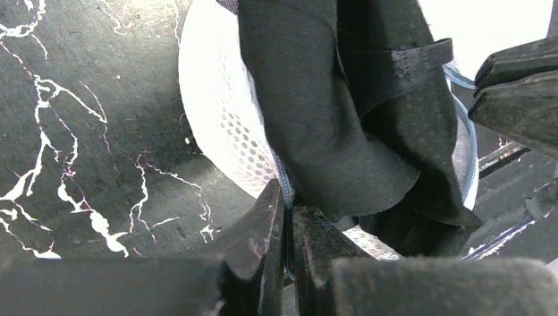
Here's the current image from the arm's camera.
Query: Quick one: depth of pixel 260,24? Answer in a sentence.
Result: Measured from the camera, pixel 260,24 is 9.5 centimetres away.
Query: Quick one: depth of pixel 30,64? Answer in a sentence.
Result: Measured from the camera, pixel 30,64 is 20.4 centimetres away.
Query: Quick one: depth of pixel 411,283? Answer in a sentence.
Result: Measured from the camera, pixel 411,283 is 3.2 centimetres away.
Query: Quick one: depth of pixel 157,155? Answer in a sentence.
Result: Measured from the camera, pixel 157,155 is 23.3 centimetres away.
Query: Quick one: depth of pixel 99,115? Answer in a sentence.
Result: Measured from the camera, pixel 99,115 is 21.9 centimetres away.
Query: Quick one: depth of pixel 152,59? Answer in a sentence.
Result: Measured from the camera, pixel 152,59 is 22.0 centimetres away.
